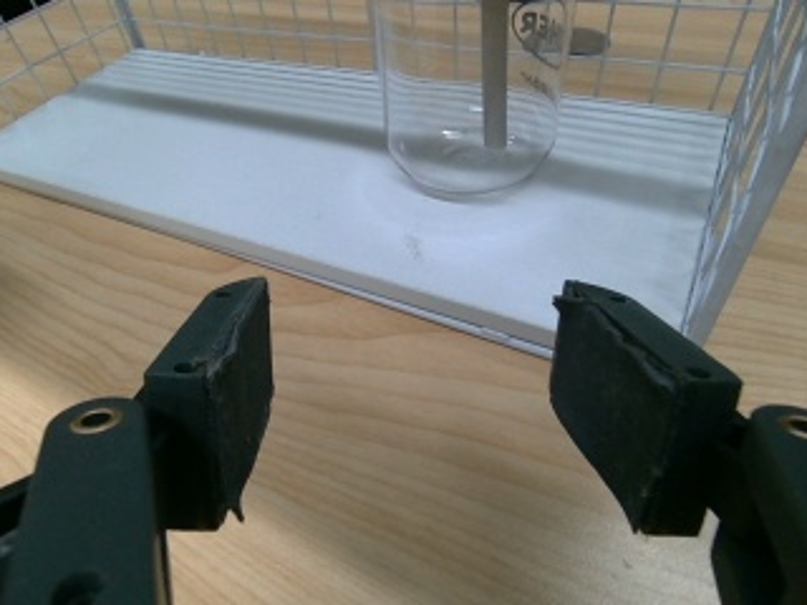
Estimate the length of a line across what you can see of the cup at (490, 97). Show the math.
Physical size: about 6.6 cm
Edges: (384, 97), (561, 97)
Apparent size = 561 - 384 = 177 px
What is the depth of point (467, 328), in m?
0.198
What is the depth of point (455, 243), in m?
0.211
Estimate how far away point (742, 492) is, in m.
0.068
